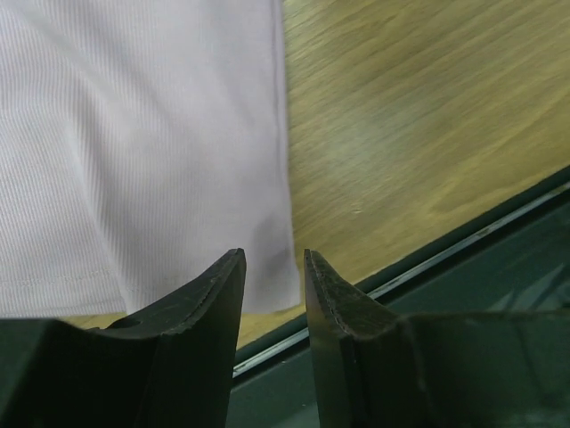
Along the approach axis, how far is the black strip at pixel (x=549, y=185) ahead of the jaws? Reply in plain English.

Approximately 5.5 cm.

Report the distance the cloth at pixel (x=143, y=124) lies ahead of the fingertips along the gripper's heading. Reply in plain English.

The cloth at pixel (x=143, y=124): 5.2 cm.

By how much, and which way, is the black strip at pixel (x=549, y=185) off to the side of the gripper? Reply in plain English.

About 15.3 cm to the right.

The cloth at pixel (x=143, y=124) is to the right of the end effector, true? Answer yes or no.

No.

